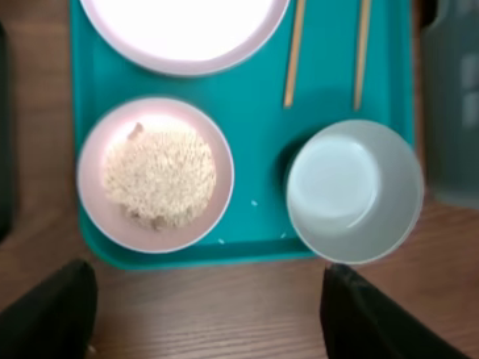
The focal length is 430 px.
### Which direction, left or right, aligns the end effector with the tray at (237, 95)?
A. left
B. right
B

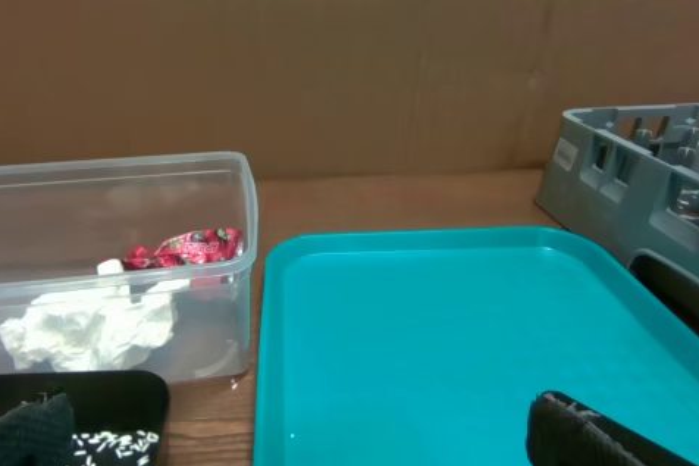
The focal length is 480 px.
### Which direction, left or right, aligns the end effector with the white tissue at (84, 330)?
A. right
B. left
B

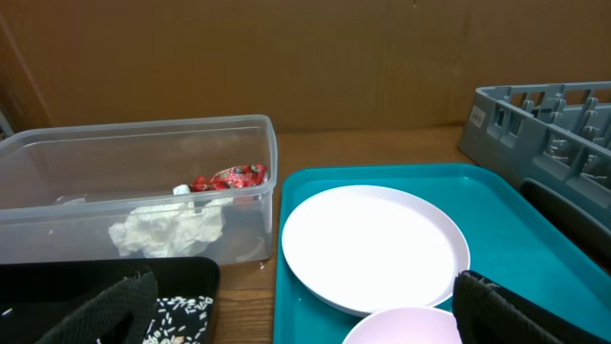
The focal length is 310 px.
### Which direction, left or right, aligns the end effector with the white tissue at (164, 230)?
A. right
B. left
B

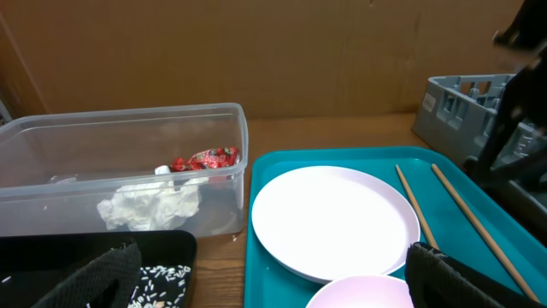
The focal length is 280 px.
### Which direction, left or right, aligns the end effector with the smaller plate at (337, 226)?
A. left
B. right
B

